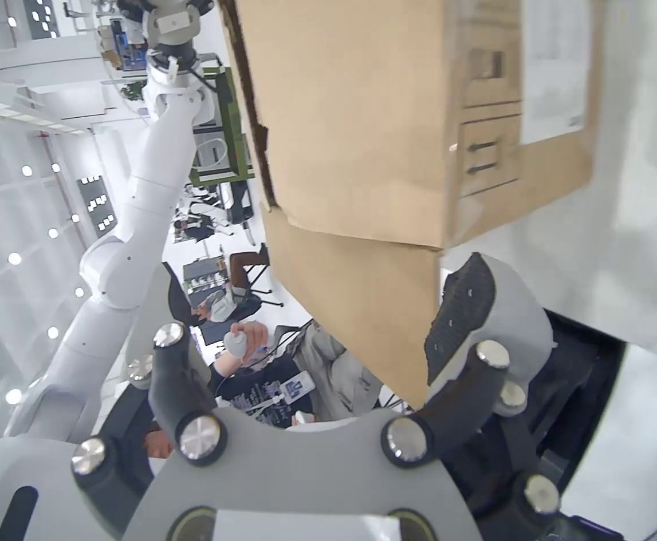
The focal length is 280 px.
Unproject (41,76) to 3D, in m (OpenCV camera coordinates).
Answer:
(-5.395, -3.620, 4.183)

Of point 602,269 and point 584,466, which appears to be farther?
point 584,466

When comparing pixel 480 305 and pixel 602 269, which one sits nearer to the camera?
pixel 480 305

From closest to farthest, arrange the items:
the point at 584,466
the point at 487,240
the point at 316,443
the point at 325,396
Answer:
the point at 316,443
the point at 487,240
the point at 584,466
the point at 325,396

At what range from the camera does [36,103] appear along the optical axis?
14.992ft

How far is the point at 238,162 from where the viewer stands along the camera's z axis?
175.5 centimetres

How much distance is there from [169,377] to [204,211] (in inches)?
135.54

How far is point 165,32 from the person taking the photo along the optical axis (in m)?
0.291

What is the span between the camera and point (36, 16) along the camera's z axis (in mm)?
3807

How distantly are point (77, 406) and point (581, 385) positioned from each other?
90.4 centimetres

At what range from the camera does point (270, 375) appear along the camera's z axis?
1041 mm

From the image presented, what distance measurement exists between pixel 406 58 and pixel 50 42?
25.025ft

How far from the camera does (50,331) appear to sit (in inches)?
171.53

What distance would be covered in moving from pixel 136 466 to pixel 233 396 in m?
1.099

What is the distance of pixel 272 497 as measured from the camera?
0.169 feet

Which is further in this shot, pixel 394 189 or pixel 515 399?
pixel 394 189

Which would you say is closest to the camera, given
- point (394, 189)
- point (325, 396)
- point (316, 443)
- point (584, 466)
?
point (316, 443)

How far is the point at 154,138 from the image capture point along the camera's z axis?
370mm

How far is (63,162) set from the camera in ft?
17.106

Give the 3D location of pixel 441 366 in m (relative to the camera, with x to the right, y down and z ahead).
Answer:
(0.032, 0.028, 0.082)

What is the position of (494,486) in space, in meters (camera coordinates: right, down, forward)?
(0.042, 0.055, 0.070)

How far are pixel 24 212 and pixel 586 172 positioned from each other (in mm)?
7191

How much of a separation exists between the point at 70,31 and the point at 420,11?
7656mm
